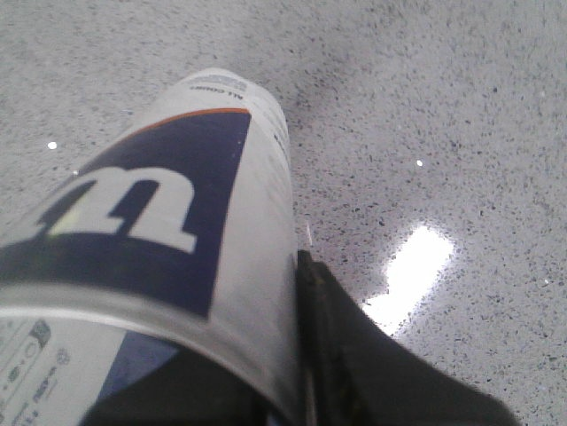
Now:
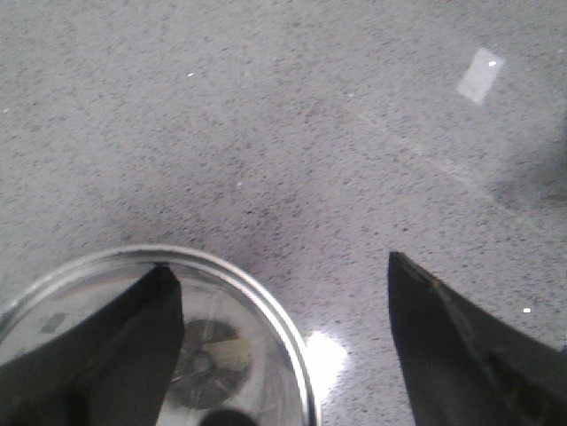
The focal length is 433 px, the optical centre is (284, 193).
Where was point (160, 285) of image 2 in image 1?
on the gripper
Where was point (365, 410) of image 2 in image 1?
[491, 207]
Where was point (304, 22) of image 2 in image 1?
out of view
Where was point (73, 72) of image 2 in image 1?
out of view
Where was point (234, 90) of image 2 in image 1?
out of view
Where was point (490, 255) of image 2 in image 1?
out of view
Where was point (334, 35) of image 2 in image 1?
out of view
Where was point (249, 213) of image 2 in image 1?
[371, 8]
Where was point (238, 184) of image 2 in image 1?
out of view
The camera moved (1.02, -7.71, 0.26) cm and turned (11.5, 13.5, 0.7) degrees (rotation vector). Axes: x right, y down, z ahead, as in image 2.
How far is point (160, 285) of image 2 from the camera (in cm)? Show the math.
Same point in image 1: it moves with the camera, so can't triangulate
Depth ≈ 10.6 cm
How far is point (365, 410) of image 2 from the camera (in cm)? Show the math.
Same point in image 1: (491, 207)
Lens distortion: small
Without the rotation = (491, 207) rotated by (-11.5, -13.5, -0.7) degrees = (380, 290)
Parallax in y = 290 − 410 = -120 px
Pixels from centre = 290 − 193 = 97 px
Depth = (focal length × move down − pixels from centre × move ahead) ÷ parallax = (433 × (-7.71) − 97 × 0.26) ÷ (-120) = (-3338.43 − 25.22) ÷ (-120) = -3363.65 ÷ (-120) = 28.0 cm
